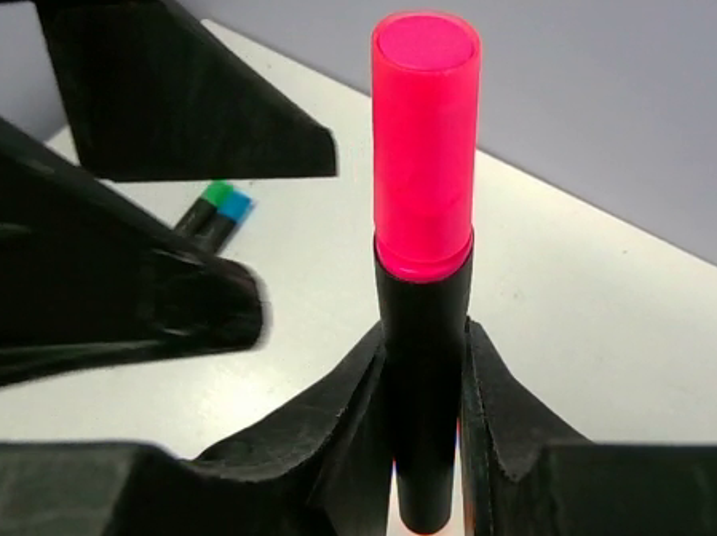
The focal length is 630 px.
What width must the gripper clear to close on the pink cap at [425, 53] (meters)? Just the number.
0.014

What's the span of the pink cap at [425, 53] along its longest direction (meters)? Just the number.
0.039

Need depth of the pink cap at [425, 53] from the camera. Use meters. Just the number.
0.080

